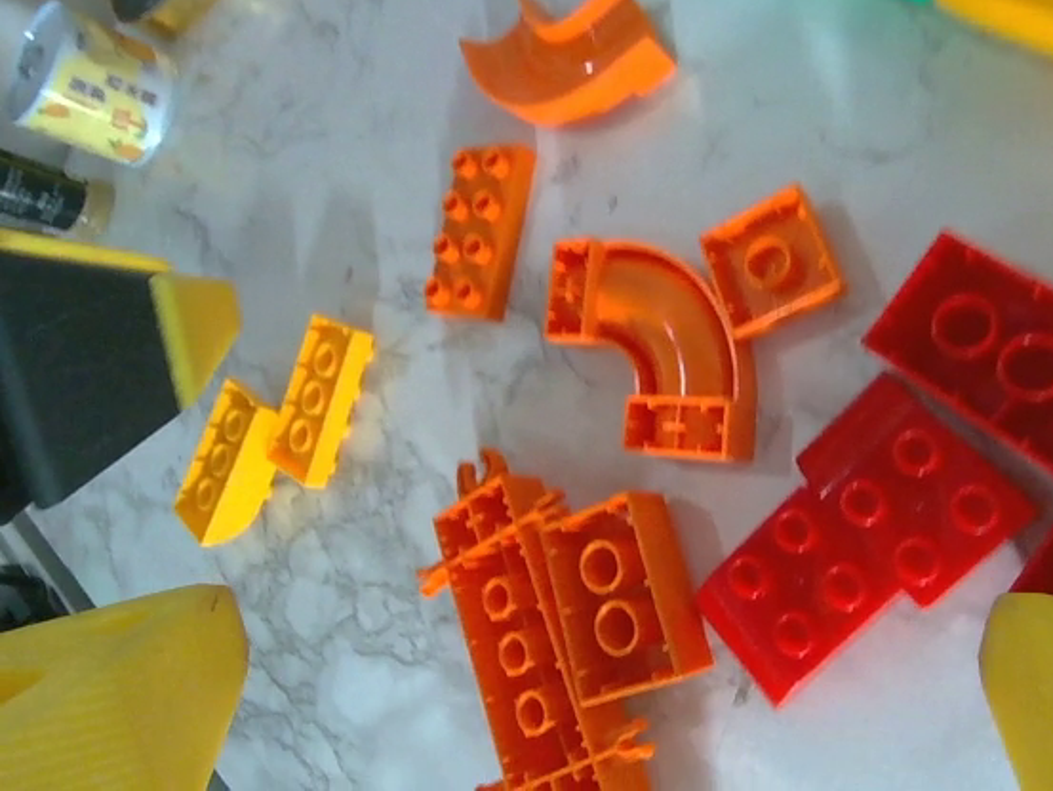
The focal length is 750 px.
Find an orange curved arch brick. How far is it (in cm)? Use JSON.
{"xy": [619, 294], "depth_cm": 22.3}
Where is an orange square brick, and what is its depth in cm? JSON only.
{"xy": [775, 271], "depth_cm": 20.3}
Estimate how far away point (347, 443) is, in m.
0.300
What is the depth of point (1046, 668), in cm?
8.1
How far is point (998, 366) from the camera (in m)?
0.155
